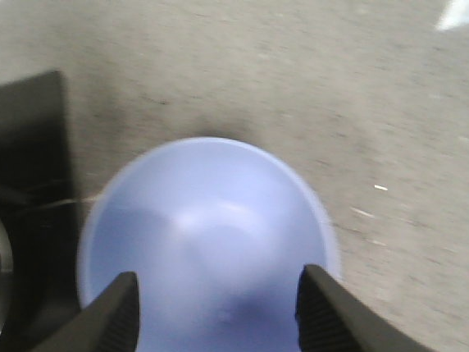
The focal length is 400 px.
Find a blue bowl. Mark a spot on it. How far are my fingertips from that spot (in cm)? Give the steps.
Where the fingertips would meet: pixel (222, 297), depth ~ 11.7 cm
Blue bowl: pixel (218, 227), depth ~ 30.7 cm
Forward = object depth - fingertip depth = 30.7 - 11.7 = 19.0 cm
Right of the fingertips ~ -0.2 cm
Down from the fingertips ~ -0.2 cm
Straight-line distance = sqrt(forward**2 + right**2 + down**2) = sqrt(19.0**2 + (-0.2)**2 + (-0.2)**2) = 19.0 cm
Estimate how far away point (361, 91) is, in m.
0.32
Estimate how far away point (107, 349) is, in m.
0.09
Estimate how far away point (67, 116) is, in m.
0.37
